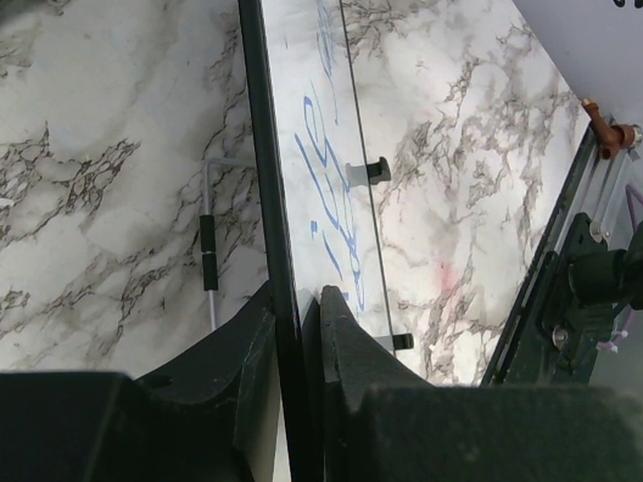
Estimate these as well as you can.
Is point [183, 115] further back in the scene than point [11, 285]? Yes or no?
Yes
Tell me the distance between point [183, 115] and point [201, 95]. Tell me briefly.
approx 2.4 centimetres
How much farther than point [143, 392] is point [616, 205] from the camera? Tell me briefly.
Something like 66.7 centimetres.
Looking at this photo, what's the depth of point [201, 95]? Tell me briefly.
36.7 centimetres.
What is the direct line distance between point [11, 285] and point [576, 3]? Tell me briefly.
Close to 73.9 centimetres.
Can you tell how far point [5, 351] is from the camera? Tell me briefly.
That's 26.8 centimetres.
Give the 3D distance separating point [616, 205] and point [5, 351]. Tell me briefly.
~76.9 centimetres
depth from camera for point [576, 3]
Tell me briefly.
Somewhere near 64.8 centimetres.
